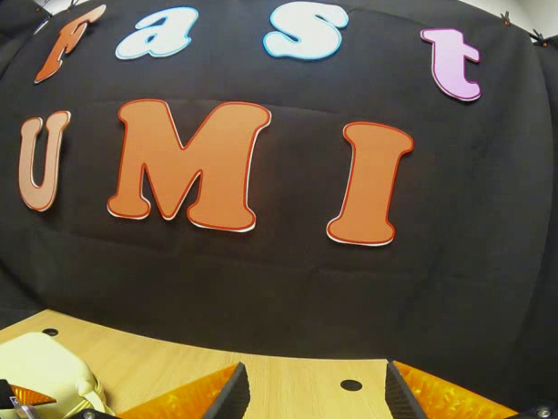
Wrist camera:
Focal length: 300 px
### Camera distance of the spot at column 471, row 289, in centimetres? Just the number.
65.0

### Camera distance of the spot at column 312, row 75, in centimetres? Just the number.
60.9

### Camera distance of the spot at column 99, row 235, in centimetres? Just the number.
64.6

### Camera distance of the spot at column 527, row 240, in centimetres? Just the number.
62.7

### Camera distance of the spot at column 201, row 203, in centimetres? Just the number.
63.0

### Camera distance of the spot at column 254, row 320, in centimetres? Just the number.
66.6

